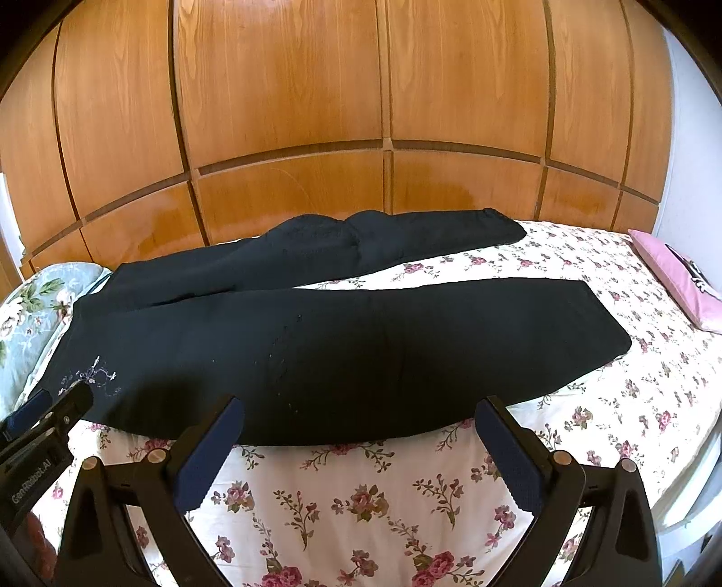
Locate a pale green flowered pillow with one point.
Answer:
(31,298)

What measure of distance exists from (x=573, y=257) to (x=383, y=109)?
0.419 m

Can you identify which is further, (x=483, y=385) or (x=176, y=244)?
(x=176, y=244)

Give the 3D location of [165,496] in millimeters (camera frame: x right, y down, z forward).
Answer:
(-49, 46, 45)

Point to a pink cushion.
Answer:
(677, 275)

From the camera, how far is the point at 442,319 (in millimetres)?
271

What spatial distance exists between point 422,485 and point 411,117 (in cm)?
51.9

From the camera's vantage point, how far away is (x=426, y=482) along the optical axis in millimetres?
157

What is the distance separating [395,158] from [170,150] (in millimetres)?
429

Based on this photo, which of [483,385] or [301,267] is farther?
[301,267]

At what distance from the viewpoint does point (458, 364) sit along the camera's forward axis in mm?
229

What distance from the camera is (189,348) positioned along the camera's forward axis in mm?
259

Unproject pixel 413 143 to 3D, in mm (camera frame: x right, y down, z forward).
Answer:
(97, -306, 425)

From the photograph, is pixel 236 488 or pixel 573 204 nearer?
pixel 236 488

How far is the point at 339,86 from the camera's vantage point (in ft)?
1.136

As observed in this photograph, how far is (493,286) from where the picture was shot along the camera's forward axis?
0.310 meters

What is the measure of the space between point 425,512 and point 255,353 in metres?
0.203

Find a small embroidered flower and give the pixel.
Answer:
(90,375)

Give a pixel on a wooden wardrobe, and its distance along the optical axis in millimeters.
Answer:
(361,112), 383 millimeters

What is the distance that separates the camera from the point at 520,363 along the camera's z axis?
22.1 cm

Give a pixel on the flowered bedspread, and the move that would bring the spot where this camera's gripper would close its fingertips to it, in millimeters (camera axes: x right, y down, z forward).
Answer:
[361, 500], offset (0, 87, 23)

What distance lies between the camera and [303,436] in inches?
7.44
